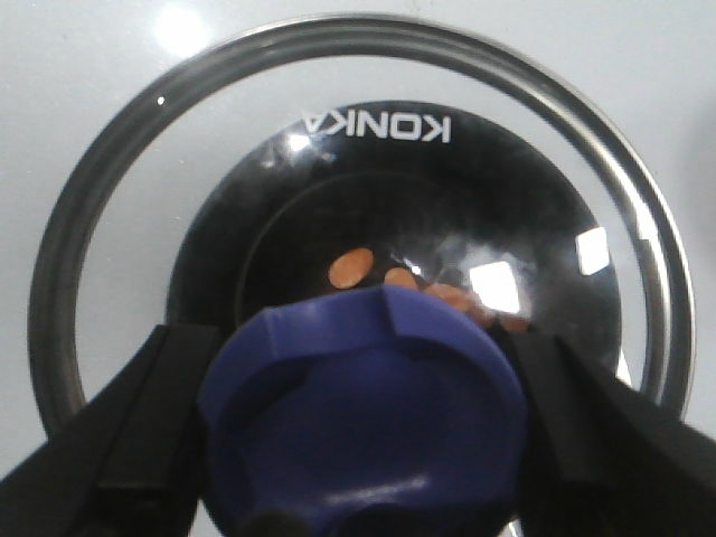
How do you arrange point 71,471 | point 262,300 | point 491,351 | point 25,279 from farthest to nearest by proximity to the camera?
point 25,279, point 262,300, point 491,351, point 71,471

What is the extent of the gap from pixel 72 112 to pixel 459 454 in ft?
0.927

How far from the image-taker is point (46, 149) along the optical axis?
0.953 feet

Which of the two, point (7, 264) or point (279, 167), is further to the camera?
point (7, 264)

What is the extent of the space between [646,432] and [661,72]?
0.293 m

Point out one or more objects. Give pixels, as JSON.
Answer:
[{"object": "ham", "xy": [432, 288]}]

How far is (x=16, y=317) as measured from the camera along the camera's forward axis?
28.4 centimetres

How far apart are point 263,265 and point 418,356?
179 mm

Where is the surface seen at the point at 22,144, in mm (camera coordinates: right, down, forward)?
(-176, -52, 290)

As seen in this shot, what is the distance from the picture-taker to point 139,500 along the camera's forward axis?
72 mm

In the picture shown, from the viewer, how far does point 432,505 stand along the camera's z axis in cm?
8.7

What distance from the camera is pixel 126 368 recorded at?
9.1cm

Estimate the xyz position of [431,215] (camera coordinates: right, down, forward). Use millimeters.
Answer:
(36, -14, 275)

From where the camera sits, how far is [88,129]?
11.49 inches

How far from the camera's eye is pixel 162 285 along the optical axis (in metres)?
0.290

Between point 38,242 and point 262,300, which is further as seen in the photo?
point 38,242

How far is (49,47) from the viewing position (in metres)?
0.294
